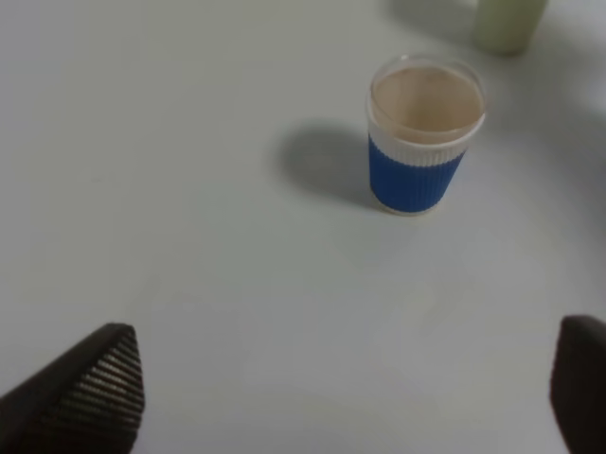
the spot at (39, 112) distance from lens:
30.3cm
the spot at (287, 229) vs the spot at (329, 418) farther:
the spot at (287, 229)
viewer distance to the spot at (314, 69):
31.8cm
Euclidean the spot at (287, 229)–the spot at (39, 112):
14.9cm
